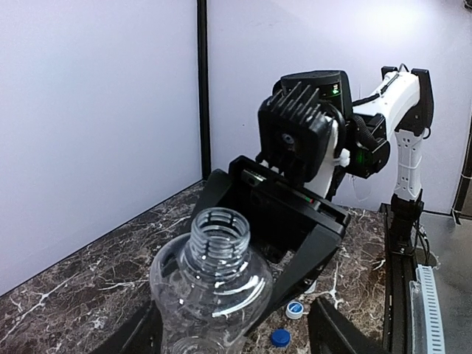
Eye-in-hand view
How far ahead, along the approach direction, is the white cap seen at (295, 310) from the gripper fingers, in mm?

204 millimetres

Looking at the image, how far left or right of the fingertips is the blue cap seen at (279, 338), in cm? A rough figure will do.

Right: 8 centimetres

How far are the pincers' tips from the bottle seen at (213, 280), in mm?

20 millimetres

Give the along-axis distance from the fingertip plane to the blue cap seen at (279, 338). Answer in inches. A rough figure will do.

6 inches

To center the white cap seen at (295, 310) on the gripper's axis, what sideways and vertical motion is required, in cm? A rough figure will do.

Right: 11 centimetres, down: 29 centimetres

